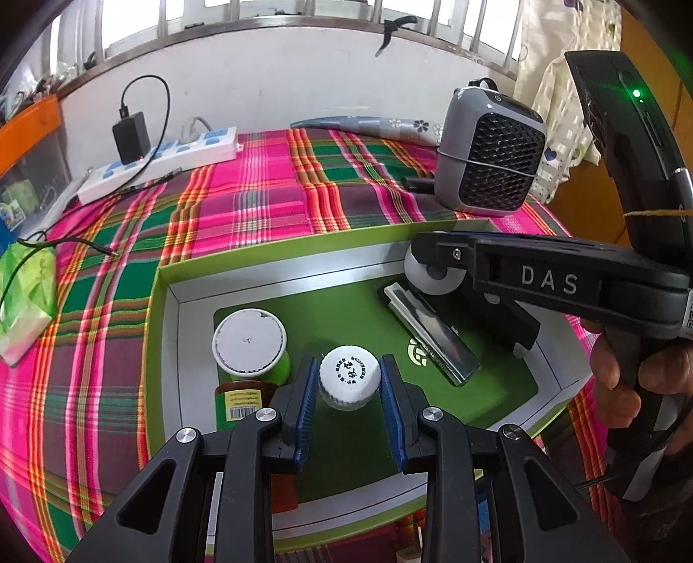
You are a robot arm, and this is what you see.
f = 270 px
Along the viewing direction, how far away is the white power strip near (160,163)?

24.5 cm.

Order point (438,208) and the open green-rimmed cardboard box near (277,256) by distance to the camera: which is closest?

The open green-rimmed cardboard box near (277,256).

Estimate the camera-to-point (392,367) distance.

10.6 cm.

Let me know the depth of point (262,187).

24.3 cm.

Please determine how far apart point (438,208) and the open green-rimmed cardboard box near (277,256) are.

17.2 cm.

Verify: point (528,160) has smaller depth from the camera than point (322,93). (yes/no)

Yes.

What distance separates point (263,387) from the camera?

10.1 cm.

